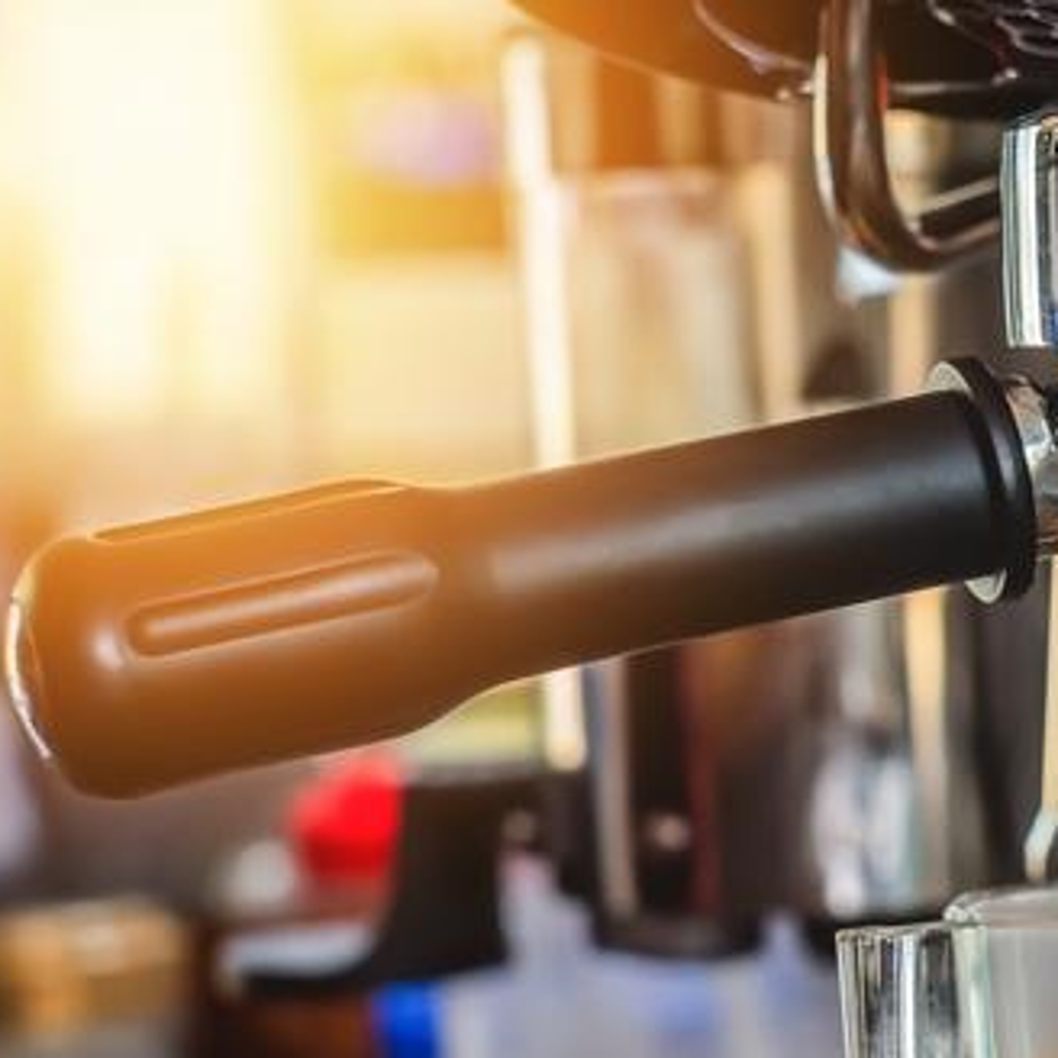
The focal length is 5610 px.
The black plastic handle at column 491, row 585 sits 683 millimetres from the camera.
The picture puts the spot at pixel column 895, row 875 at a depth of 1011 millimetres.
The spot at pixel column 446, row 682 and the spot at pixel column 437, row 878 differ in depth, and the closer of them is the spot at pixel column 446, row 682.
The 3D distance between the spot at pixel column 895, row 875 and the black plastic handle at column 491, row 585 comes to 336 millimetres.
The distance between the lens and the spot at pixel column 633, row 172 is 1074 millimetres.
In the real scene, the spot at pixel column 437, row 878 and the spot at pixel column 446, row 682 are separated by 402 millimetres, point to point.
